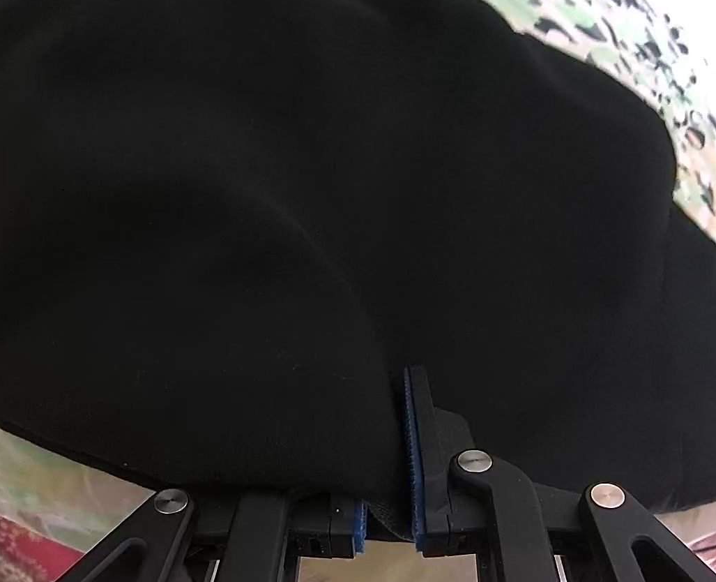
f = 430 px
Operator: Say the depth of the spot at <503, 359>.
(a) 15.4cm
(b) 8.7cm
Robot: a
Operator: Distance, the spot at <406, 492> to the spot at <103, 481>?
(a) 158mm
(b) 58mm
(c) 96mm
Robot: c
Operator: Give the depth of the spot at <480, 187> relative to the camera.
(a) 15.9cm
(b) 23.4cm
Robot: a
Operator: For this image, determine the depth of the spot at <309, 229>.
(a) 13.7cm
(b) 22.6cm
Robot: a
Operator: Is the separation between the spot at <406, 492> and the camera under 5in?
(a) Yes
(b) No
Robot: a
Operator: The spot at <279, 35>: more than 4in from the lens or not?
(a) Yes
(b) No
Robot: a
